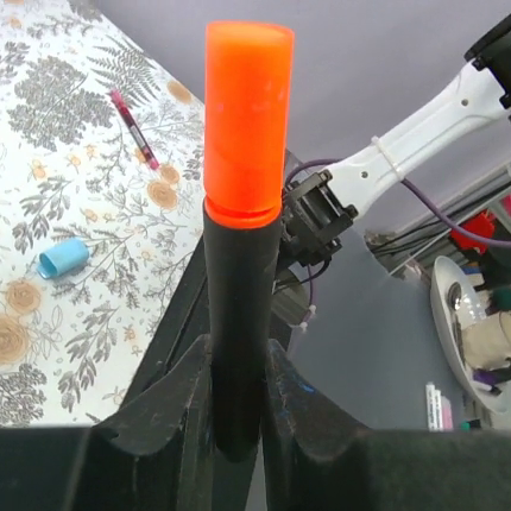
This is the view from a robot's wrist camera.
Distance from the orange cap seen at (247, 80) to the light blue cap seen at (70, 254)? 0.364 meters
Give me the longest visible dimension of the orange cap seen at (247, 80). 0.034 meters
Of the two, the orange cap seen at (247, 80) and the light blue cap seen at (70, 254), which is closest to the camera? The orange cap
Let's figure out how wide the orange cap seen at (247, 80) is. 0.014 meters
